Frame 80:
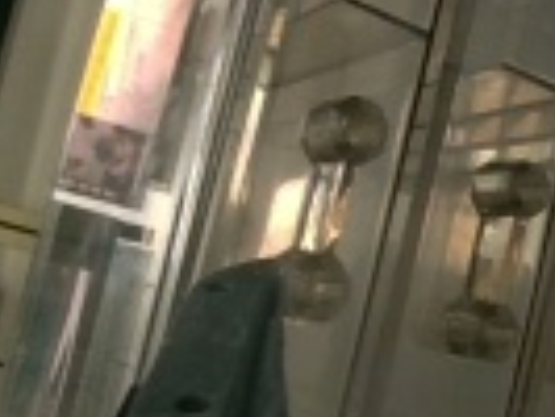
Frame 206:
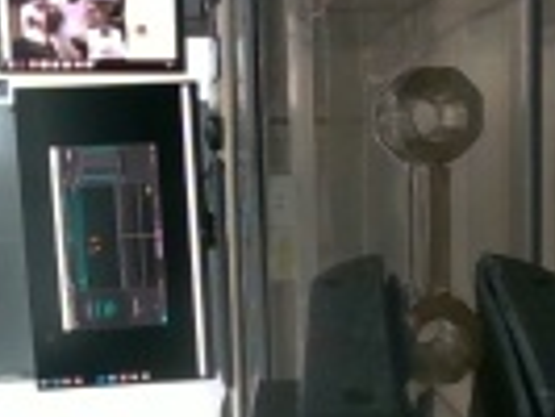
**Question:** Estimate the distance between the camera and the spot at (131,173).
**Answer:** Close to 171.3 centimeters.

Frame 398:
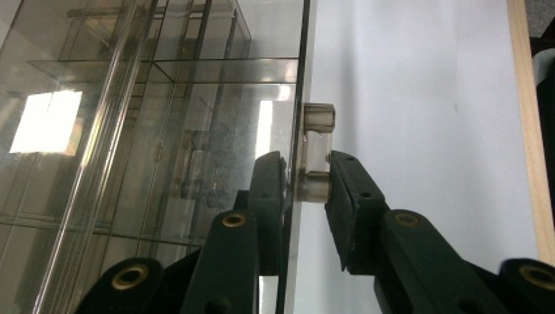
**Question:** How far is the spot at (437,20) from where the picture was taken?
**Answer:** Around 20.4 centimeters.

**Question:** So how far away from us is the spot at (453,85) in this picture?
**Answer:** The spot at (453,85) sits about 18.9 centimeters away.

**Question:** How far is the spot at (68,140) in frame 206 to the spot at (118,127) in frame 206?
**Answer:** They're about 9.6 centimeters apart.

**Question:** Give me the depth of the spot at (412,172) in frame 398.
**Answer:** Depth: 17.7 centimeters.

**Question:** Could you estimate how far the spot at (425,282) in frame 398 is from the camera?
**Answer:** That's 5.3 centimeters.

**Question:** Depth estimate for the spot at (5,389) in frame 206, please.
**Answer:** Estimated at 354.6 centimeters.

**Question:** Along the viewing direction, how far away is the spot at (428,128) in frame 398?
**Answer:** That's 18.3 centimeters.

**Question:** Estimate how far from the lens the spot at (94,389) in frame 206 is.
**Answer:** Estimated at 184.3 centimeters.

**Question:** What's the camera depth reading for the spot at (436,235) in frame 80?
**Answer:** Roughly 15.9 centimeters from the viewpoint.

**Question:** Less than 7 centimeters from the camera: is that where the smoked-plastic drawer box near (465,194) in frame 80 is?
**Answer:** nope

